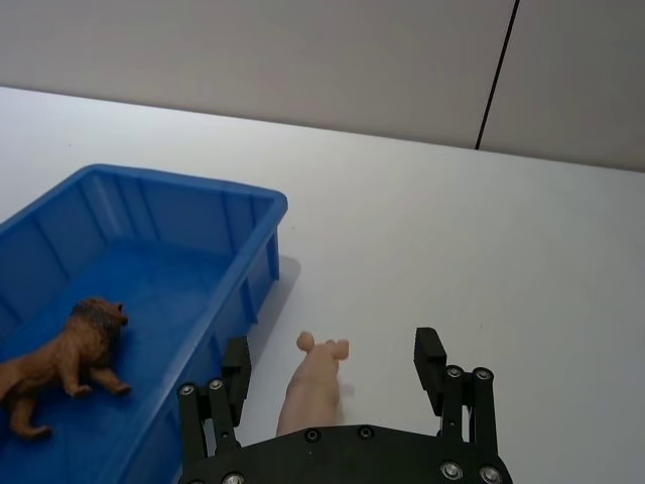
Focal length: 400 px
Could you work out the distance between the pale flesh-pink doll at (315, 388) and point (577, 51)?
approx. 44 centimetres

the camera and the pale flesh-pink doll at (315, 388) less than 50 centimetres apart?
yes

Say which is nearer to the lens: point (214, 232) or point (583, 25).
point (214, 232)

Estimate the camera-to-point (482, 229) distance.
approx. 38 centimetres

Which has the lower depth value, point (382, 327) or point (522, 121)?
point (382, 327)

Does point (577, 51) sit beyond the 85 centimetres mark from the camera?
no

